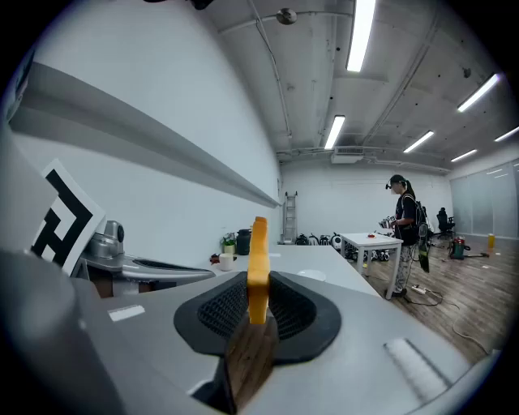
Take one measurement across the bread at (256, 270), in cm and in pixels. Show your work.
True size ≈ 1.9 cm
Opposite edges: (248, 270), (270, 271)
Size in the image = sqrt((270 - 248)^2 + (271 - 270)^2) = 22 px
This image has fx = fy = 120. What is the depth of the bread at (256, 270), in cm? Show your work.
Distance = focal length * true size / size in the image = 120 * 1.9 / 22 = 10.4 cm
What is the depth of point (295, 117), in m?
2.262
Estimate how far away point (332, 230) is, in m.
3.426
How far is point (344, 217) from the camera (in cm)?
336.1
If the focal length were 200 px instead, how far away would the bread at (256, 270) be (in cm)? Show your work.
Distance = focal length * true size / size in the image = 200 * 1.9 / 22 = 17.3 cm
